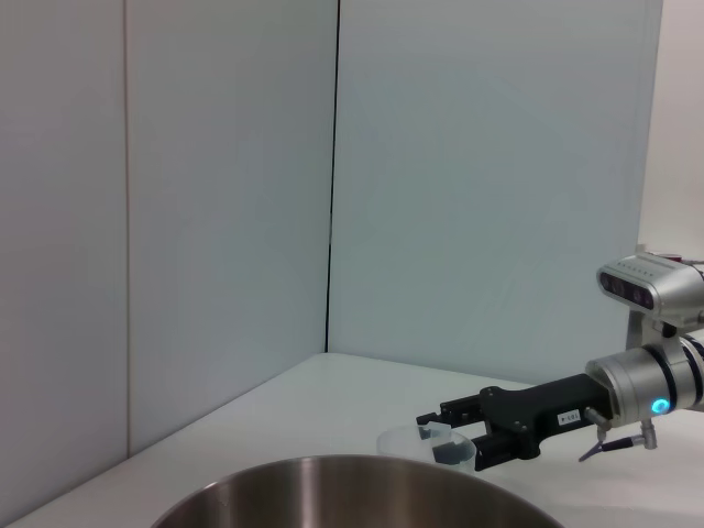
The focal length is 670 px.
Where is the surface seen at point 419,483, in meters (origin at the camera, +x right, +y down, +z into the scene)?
(0.045, 0.131, 0.406)

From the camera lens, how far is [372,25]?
90.0cm

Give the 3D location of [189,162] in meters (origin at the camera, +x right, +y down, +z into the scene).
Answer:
(-0.151, -0.102, 0.657)

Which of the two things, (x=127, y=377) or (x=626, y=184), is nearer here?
(x=127, y=377)

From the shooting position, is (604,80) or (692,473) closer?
(692,473)

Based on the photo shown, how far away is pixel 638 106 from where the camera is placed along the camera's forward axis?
0.787 meters

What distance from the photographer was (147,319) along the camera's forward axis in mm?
625

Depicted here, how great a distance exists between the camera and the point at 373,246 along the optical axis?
3.089ft

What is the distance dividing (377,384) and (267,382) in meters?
0.138

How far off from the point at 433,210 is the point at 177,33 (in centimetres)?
41.4

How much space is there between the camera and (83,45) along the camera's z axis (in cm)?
52.4

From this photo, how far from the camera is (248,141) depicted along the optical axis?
2.441 ft

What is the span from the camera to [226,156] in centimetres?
71.0

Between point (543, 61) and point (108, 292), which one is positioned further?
point (543, 61)

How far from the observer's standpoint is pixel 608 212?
2.671ft

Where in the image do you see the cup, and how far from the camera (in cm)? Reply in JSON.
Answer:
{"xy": [409, 446], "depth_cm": 50.9}

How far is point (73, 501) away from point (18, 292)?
0.176 m

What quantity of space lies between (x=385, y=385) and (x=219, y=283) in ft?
0.852
